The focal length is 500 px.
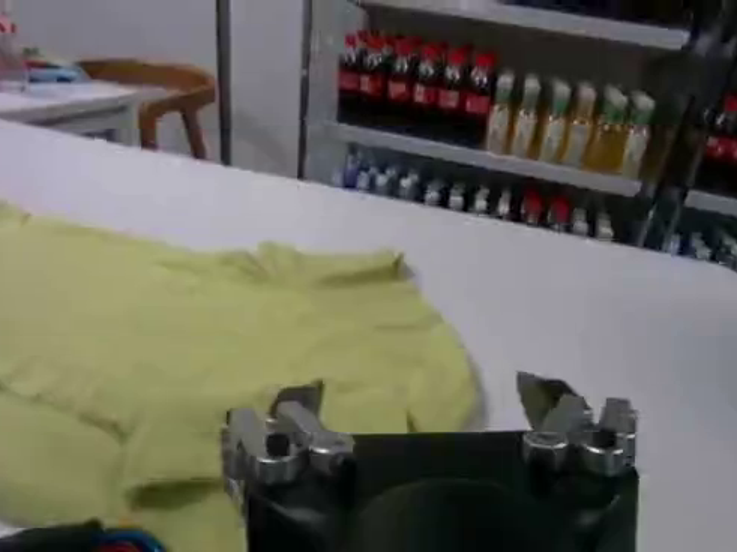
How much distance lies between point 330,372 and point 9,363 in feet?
0.685

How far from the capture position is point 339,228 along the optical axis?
0.601 m

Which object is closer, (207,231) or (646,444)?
(646,444)

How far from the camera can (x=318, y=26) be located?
1.880 metres

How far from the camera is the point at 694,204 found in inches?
47.30

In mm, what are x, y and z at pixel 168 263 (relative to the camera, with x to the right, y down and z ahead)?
(-185, -12, 482)

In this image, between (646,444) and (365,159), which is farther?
(365,159)

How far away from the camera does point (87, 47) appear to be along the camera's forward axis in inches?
89.00

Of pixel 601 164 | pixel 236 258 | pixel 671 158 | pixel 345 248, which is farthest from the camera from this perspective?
pixel 601 164

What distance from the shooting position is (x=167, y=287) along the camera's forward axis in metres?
0.449

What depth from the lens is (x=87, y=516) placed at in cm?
24.9

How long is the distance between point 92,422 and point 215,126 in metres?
2.093

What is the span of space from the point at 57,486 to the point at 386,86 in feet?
4.217

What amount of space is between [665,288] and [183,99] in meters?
1.481

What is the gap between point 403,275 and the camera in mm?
506

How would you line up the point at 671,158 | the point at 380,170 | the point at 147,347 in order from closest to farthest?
the point at 147,347, the point at 671,158, the point at 380,170

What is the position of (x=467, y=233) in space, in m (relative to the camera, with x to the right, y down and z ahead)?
(0.127, -0.054, 0.626)

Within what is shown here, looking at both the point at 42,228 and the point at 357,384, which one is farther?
the point at 42,228

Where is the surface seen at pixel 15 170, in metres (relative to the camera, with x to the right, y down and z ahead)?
(-0.442, -0.133, 0.664)

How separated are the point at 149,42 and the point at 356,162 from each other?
46.06 inches

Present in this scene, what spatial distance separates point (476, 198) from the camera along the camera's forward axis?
146.4 centimetres

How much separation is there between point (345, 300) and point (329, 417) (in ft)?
0.496

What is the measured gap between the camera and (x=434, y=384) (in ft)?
1.158
